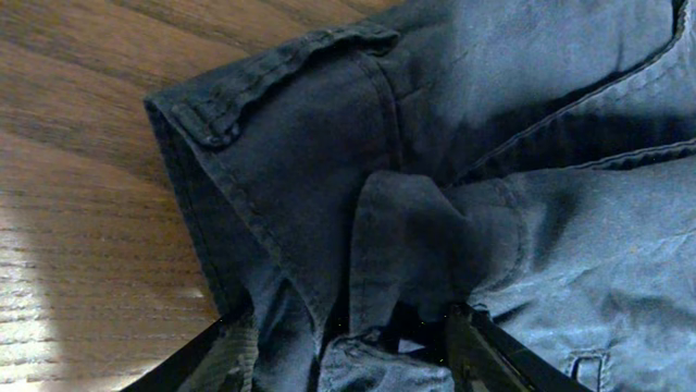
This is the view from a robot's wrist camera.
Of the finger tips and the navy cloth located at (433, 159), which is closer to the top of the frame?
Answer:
the navy cloth located at (433, 159)
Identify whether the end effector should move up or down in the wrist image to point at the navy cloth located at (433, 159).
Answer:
up
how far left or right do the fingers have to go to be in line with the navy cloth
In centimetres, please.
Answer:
2.6cm right
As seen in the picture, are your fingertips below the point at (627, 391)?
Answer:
no
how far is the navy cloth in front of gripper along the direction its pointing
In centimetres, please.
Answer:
3.1cm
